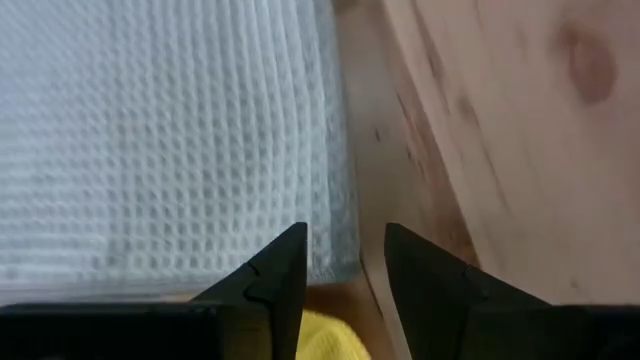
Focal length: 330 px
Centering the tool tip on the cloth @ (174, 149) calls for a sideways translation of 0.07 metres to the left.
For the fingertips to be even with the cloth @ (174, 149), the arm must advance 0.03 metres.
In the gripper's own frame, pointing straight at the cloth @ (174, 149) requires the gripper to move up.
